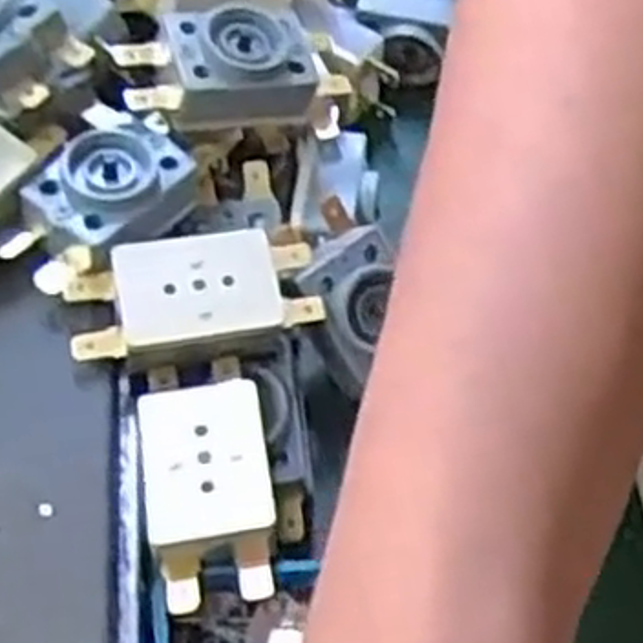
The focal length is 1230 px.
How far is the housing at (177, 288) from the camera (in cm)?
29.6
